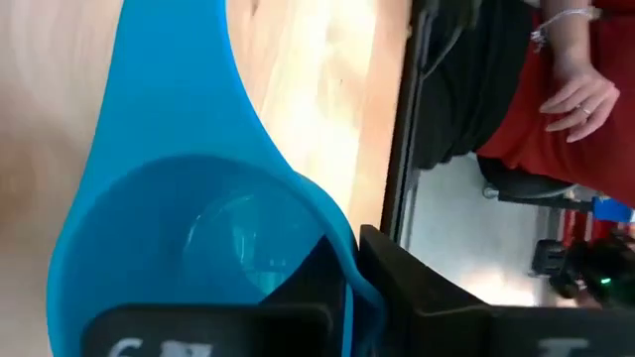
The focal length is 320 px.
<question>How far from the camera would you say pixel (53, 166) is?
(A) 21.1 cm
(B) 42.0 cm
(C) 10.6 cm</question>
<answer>C</answer>
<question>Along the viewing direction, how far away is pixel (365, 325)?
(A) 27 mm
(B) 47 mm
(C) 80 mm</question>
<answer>C</answer>
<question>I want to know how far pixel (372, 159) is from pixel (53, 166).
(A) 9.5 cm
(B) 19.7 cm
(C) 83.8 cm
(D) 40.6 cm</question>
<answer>B</answer>
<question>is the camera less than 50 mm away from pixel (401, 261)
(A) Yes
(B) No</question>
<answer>B</answer>
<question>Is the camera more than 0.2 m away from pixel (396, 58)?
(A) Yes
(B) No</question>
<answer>A</answer>
